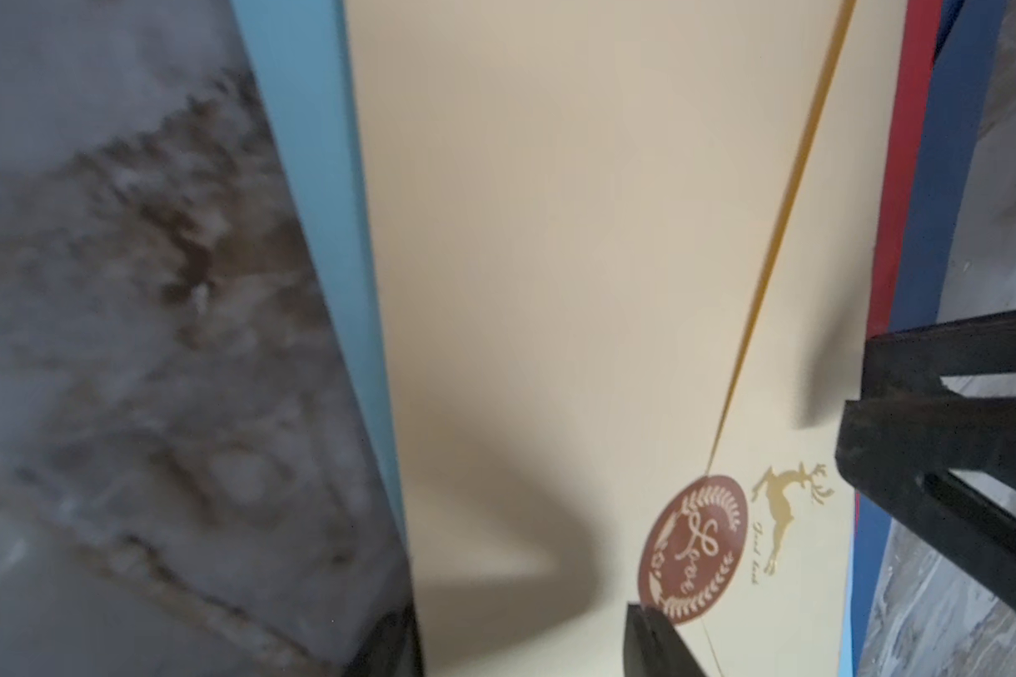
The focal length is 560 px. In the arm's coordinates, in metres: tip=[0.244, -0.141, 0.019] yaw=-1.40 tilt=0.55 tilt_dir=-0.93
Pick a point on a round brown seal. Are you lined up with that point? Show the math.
Round brown seal: at (694, 548)
Where the gripper would land: (525, 634)
Error right in the picture ~ 0.033 m
Error up in the picture ~ 0.008 m
Picture right, in the arm's axes = (cos(yaw), sin(yaw)) = (cos(-1.40), sin(-1.40)) = (0.170, -0.985)
Picture up, in the arm's axes = (-sin(yaw), cos(yaw)) = (0.985, 0.170)
Move = error right * picture right + error up * picture up = 0.033 * (0.170, -0.985) + 0.008 * (0.985, 0.170) = (0.013, -0.031) m
Goal = tip + move = (0.244, -0.141) + (0.013, -0.031) = (0.257, -0.172) m
Distance to move = sqrt(0.013**2 + (-0.031)**2) = 0.034 m
Lined up (within 0.02 m)? 0.034 >= 0.02, so no
